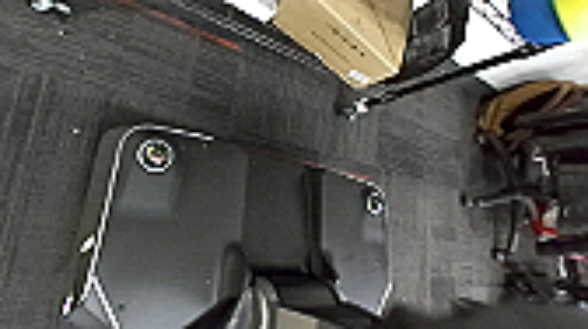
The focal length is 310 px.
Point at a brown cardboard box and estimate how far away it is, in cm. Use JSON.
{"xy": [351, 33], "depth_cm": 72.2}
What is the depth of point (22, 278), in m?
0.619
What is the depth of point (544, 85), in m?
1.597
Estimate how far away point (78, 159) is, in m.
0.688
